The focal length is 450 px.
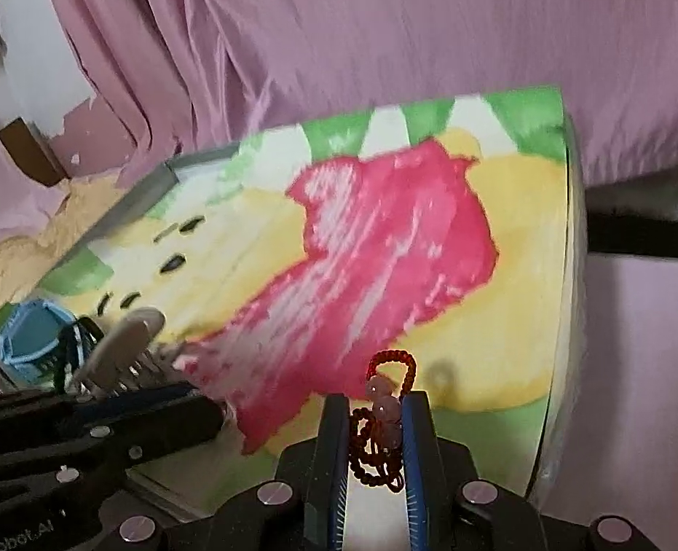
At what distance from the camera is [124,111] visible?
1594 millimetres

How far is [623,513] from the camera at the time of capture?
0.10m

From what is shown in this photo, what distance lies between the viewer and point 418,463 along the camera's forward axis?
0.275ft

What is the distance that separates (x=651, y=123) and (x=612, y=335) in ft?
2.50

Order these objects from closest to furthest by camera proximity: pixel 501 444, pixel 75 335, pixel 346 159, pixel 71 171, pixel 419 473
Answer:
1. pixel 419 473
2. pixel 501 444
3. pixel 75 335
4. pixel 346 159
5. pixel 71 171

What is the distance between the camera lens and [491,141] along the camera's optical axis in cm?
23.9

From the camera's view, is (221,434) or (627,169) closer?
(221,434)

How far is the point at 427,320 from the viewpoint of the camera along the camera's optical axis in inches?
7.14

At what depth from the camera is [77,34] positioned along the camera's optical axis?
4.379 feet

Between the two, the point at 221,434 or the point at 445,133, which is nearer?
the point at 221,434

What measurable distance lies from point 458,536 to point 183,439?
0.369ft

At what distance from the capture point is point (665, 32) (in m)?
0.55

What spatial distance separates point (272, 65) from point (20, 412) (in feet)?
2.94

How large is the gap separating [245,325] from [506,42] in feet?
2.51

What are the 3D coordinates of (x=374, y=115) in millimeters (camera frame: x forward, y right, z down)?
(284, 23, -107)

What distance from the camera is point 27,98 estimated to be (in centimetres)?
189.6

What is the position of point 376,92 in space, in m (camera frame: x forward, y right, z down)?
(0.861, 0.073, -0.374)

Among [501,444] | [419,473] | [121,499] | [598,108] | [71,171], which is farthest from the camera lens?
[71,171]

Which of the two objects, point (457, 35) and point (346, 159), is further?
point (457, 35)

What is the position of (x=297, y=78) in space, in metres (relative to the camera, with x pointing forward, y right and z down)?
(0.880, -0.092, -0.416)

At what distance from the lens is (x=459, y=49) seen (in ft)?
2.49

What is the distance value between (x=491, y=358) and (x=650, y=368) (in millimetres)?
60

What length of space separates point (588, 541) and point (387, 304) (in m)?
0.14
